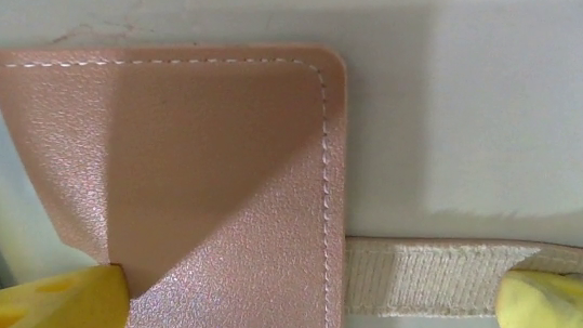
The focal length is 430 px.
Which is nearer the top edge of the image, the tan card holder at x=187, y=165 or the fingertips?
The tan card holder at x=187, y=165 is nearer the top of the image than the fingertips.

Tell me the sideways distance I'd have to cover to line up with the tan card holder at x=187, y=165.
Best guess: 2.4 centimetres left.

